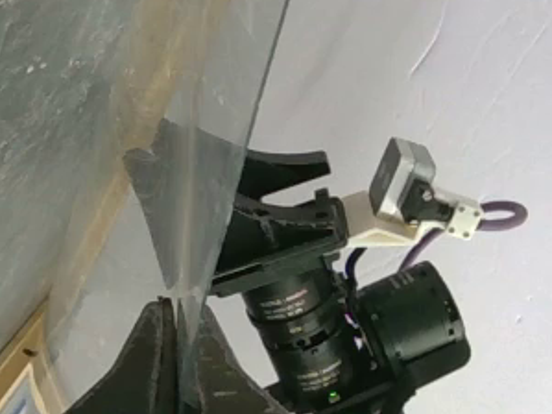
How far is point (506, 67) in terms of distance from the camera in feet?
2.23

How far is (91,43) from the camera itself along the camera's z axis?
0.861ft

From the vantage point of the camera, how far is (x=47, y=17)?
0.20 meters

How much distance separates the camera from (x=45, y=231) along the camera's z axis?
36.5 centimetres

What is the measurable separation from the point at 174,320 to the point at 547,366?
2.334 feet

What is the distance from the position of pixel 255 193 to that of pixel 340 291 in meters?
0.08

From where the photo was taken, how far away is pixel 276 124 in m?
0.71

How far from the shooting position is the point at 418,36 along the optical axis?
67.6cm

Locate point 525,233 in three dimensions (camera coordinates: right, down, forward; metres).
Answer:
(0.215, 0.024, 0.729)

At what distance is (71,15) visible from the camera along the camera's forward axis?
224 millimetres

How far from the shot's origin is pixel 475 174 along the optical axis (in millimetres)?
713

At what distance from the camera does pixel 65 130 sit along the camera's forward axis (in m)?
0.30

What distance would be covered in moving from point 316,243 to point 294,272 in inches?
0.92

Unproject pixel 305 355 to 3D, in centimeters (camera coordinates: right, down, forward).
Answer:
(1.7, 9.4, 50.8)

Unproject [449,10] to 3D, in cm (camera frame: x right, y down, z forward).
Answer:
(13.8, -15.9, 66.7)
